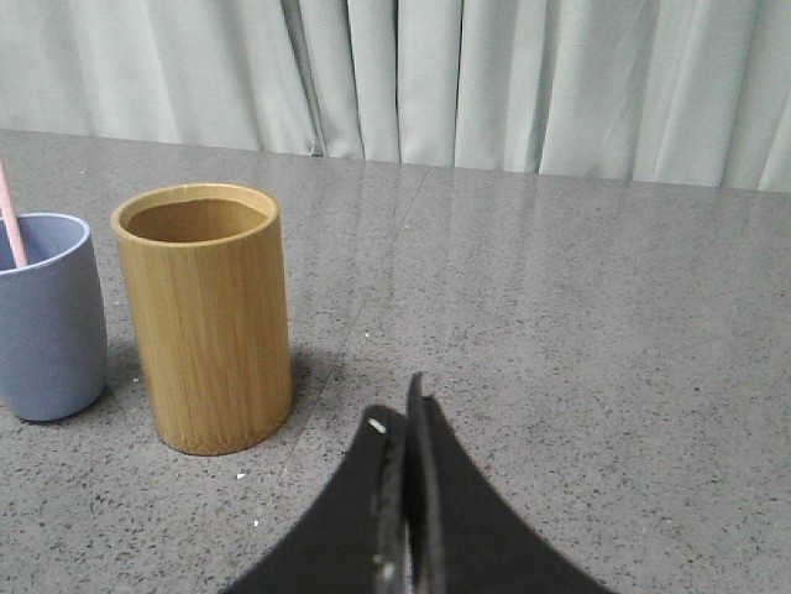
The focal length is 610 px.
- width (the bamboo cylinder) (cm): 7.6
- the bamboo cylinder len (cm): 15.1
- the blue cup depth estimate (cm): 33.2
- viewer distance to the bamboo cylinder (cm): 30.4
